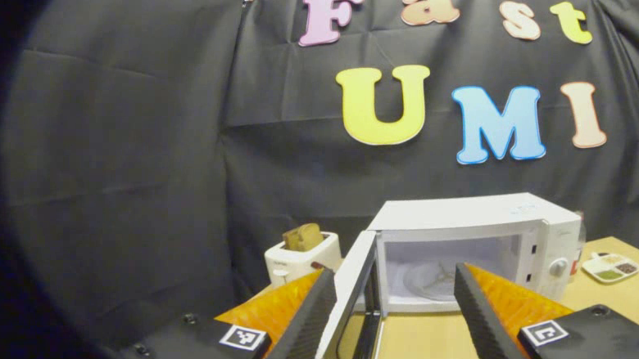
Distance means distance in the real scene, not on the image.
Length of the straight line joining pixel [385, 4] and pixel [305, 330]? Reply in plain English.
About 129.7 centimetres, straight-line.

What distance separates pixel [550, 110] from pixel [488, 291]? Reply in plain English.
I get 105.0 centimetres.

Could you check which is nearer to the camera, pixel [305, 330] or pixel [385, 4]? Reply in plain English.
Pixel [305, 330] is closer to the camera.

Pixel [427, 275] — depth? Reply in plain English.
Approximately 63.3 centimetres.

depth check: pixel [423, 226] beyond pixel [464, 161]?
no

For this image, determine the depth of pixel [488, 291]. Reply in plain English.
It's 9.7 centimetres away.

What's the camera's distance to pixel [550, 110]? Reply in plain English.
Around 68.0 centimetres.

